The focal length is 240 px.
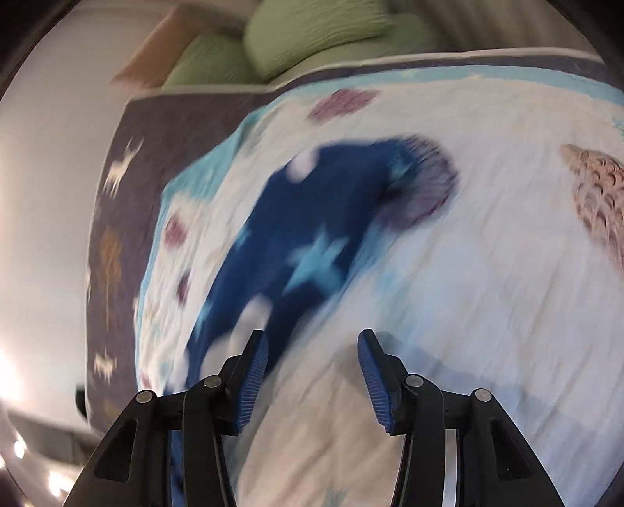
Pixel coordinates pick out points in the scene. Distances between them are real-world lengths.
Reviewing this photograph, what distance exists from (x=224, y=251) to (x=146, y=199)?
22.82 inches

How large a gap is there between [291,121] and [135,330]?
797mm

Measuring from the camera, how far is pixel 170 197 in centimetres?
55.8

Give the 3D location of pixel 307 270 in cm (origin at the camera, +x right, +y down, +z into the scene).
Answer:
(-0.4, -0.2, 15.0)

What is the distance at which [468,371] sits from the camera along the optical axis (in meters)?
0.079

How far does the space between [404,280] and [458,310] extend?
33 mm

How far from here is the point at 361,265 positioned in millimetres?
139

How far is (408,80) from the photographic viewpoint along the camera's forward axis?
178 mm

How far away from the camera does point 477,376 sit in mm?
75

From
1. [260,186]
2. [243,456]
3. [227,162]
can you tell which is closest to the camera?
[243,456]

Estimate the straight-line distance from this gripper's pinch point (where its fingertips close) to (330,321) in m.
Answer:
0.013

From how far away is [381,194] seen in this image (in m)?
0.146

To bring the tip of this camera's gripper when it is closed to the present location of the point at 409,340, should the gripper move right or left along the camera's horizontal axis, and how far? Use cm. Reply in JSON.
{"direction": "right", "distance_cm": 4.2}

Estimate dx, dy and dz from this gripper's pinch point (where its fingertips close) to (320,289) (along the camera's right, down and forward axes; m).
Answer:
(0.002, -0.027, 0.016)

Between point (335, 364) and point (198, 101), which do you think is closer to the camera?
point (335, 364)

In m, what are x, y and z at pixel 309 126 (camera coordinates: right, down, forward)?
(-0.007, -0.182, 0.258)

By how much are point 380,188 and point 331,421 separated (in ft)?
0.465

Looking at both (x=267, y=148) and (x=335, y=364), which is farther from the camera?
(x=267, y=148)

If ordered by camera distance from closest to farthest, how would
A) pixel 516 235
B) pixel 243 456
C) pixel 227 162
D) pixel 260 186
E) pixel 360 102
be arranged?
pixel 516 235 → pixel 243 456 → pixel 360 102 → pixel 260 186 → pixel 227 162

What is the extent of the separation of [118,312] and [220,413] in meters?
0.960

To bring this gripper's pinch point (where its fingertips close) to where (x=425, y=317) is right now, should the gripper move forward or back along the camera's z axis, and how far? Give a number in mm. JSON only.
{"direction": "back", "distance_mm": 28}

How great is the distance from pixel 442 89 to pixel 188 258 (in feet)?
1.951

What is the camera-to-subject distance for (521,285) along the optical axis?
7.8cm

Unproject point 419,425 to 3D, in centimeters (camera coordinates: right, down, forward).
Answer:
(3.0, 4.3, 5.4)

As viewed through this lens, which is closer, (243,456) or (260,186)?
(243,456)

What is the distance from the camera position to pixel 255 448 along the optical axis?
0.413 feet

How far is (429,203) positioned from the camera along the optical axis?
0.416ft
